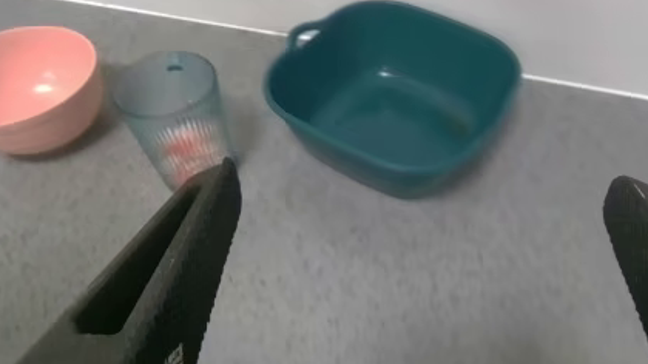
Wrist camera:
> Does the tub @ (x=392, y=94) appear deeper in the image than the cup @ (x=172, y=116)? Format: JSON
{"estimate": true}
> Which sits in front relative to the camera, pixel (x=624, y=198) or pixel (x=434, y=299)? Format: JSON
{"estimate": "pixel (x=624, y=198)"}
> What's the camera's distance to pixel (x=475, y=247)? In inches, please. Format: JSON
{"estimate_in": 17.0}
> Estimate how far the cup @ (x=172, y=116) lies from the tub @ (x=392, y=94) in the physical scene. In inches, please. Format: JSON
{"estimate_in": 9.8}
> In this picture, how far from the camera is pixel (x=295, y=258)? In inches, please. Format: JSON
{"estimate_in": 17.3}
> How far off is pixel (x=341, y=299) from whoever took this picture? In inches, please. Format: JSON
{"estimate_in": 16.2}
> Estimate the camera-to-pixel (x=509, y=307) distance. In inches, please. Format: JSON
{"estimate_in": 15.5}
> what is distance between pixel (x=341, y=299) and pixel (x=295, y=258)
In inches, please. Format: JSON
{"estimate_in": 2.3}
